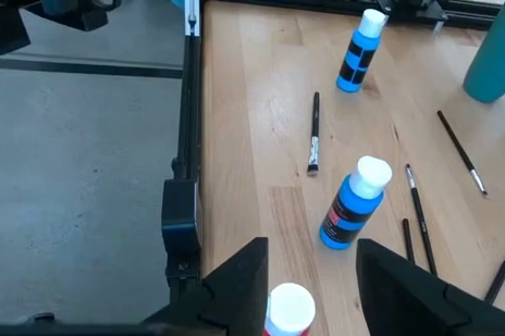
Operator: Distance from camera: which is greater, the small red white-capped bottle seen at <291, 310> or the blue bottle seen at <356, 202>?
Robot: blue bottle
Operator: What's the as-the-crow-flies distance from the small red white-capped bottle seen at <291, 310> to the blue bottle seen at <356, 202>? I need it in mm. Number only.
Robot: 116
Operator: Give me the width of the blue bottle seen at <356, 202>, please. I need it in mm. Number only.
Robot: 31
